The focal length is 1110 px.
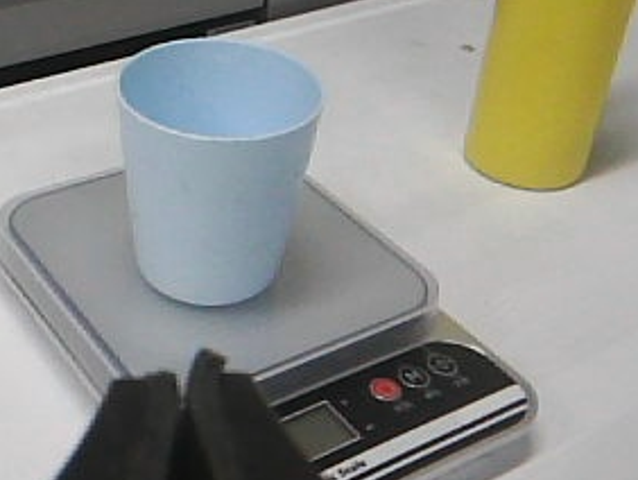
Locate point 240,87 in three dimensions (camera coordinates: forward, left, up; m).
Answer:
(0.437, 0.031, 0.060)

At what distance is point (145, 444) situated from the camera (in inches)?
4.07

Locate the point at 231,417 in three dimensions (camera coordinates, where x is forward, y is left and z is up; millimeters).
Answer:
(111, 9, -18)

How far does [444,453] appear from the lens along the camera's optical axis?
1.342 feet

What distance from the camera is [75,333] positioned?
414mm

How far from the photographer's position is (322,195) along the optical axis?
504 millimetres

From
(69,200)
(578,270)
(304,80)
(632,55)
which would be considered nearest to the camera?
(304,80)

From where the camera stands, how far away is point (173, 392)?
0.118 metres

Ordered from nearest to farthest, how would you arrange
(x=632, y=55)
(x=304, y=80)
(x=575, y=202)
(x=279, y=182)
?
(x=279, y=182)
(x=304, y=80)
(x=575, y=202)
(x=632, y=55)

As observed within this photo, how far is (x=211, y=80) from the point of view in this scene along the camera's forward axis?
0.435 m

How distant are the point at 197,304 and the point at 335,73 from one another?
296 mm

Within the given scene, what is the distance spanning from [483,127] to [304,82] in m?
0.192

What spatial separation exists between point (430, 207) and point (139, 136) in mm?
224

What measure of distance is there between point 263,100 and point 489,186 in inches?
7.60

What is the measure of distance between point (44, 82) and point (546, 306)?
1.023 ft

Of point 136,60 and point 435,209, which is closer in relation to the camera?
point 136,60

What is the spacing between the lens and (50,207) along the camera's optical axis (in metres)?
0.470

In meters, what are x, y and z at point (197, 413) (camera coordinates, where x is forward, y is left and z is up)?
(0.112, 0.012, -0.018)

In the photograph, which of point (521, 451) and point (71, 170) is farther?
point (71, 170)

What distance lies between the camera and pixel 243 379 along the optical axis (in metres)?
0.122

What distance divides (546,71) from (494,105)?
0.038 m

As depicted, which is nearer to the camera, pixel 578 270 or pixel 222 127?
pixel 222 127

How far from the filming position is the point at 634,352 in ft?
1.631
